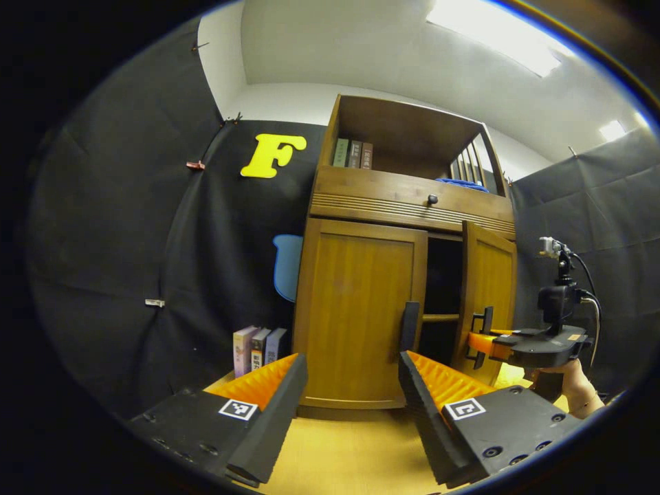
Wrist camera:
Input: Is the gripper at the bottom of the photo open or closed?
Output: The gripper is open, with a gap between its two fingers.
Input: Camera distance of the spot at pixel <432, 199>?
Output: Approximately 46.2 cm.
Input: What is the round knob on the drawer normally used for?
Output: It is used for pulling the drawer open and pushing it shut.
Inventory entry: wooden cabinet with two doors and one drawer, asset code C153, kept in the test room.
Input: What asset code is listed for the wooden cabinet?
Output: The asset code listed for the cabinet is C153.
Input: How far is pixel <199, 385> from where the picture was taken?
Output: Approximately 70.8 cm.
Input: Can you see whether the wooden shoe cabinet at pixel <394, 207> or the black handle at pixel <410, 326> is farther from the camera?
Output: The wooden shoe cabinet.
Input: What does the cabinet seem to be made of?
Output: Brown wood
